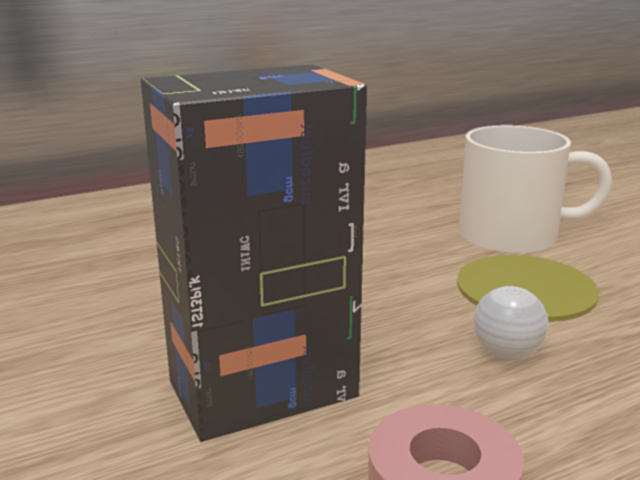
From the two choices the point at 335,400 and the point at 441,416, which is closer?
the point at 441,416

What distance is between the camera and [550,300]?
19.36 inches

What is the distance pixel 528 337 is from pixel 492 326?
20mm

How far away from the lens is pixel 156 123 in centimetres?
32.8

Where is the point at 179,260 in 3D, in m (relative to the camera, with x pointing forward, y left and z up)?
(0.334, 0.064, -0.009)

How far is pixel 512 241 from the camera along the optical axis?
570 millimetres

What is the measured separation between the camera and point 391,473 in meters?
0.315

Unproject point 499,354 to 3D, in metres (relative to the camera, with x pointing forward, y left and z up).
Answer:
(0.419, -0.103, -0.066)

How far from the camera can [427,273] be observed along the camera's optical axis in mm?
539

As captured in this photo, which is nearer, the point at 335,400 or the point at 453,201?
the point at 335,400

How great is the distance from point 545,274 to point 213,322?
0.931 feet

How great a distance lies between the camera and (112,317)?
479 mm

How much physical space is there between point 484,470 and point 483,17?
2.434 ft

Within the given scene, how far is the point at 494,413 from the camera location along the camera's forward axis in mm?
385

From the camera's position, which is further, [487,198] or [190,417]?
[487,198]

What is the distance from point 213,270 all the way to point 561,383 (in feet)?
0.692

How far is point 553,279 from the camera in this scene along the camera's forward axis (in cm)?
52.1
